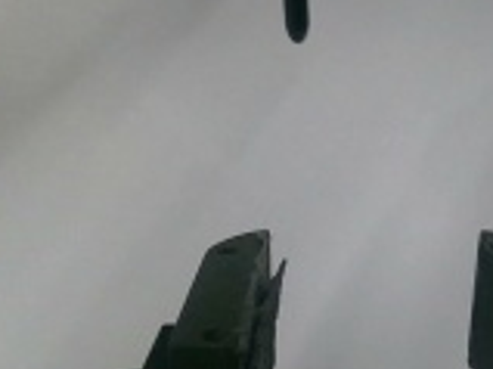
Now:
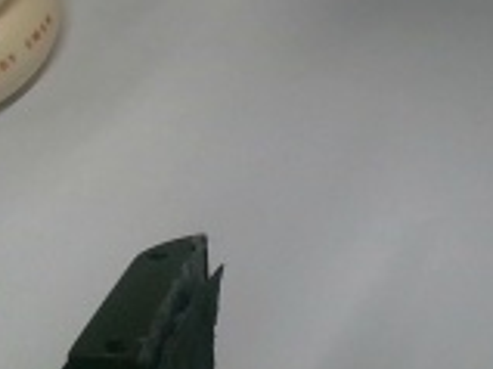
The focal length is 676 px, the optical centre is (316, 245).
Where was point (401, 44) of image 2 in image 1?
[341, 31]
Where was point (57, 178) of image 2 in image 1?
out of view
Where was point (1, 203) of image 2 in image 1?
out of view
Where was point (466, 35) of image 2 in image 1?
[410, 16]
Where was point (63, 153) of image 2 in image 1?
out of view
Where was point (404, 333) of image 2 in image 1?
[352, 344]
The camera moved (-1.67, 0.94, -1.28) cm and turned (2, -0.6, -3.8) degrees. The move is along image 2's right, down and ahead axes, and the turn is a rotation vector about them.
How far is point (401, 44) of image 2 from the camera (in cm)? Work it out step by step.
In image 1: (341, 31)
Lens distortion: small
Without the rotation = (341, 31) rotated by (-2, 0.6, 3.8) degrees = (361, 59)
Parallax in x = 361 - 401 = -40 px
Pixels from centre = 361 - 316 = 45 px
Depth = (focal length * move right - pixels from centre * move ahead) / parallax = (676 * (-1.67) - 45 * (-1.28)) / (-40) = (-1128.92 - (-57.6)) / (-40) = -1071.32 / (-40) = 26.8 cm
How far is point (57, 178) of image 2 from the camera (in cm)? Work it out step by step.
In image 1: out of view, so can't triangulate
Depth by eye ~ 23.7 cm
